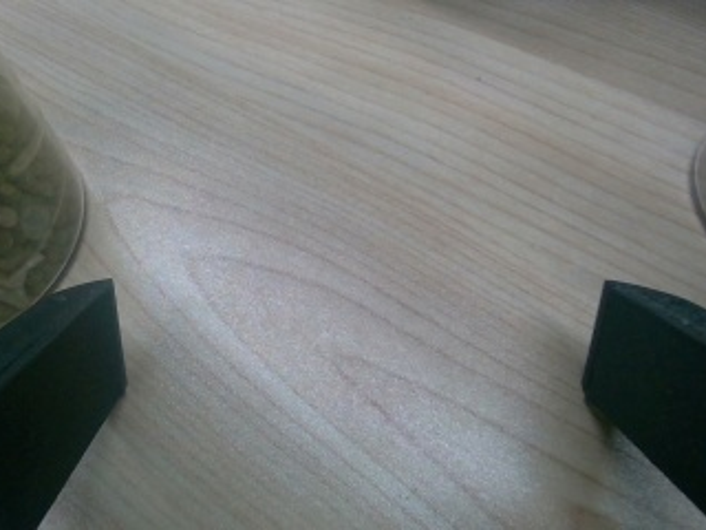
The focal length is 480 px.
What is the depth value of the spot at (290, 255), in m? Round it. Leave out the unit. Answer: 0.12
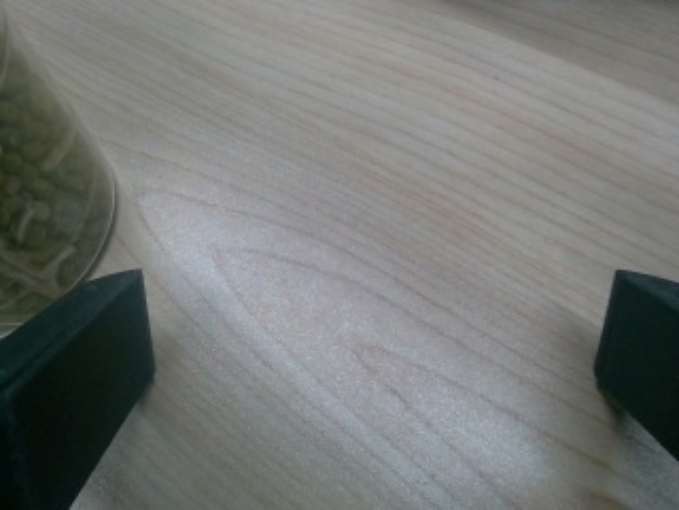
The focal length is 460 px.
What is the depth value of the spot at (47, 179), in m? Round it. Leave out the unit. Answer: 0.10
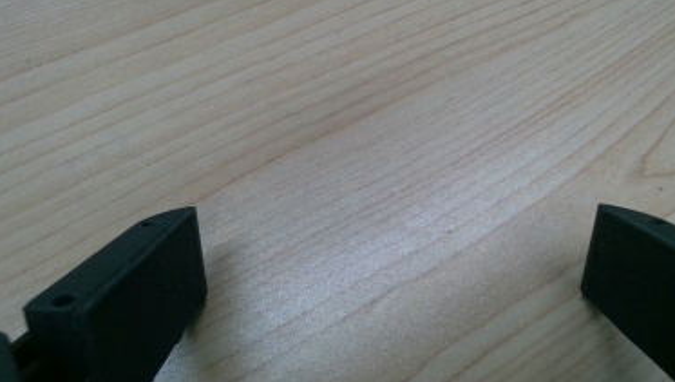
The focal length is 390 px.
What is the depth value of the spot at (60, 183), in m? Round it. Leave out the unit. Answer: 0.13
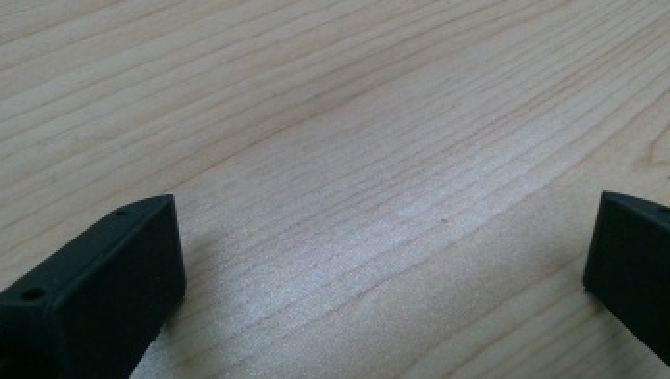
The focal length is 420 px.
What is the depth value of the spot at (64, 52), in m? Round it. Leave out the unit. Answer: 0.15
